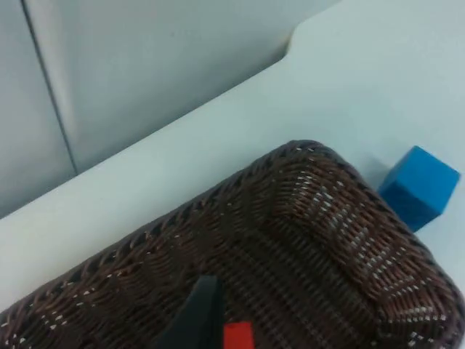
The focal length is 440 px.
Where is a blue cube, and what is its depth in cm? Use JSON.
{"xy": [417, 188], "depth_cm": 38.5}
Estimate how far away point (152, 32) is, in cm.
36.1
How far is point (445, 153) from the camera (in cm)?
46.9
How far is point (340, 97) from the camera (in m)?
0.483
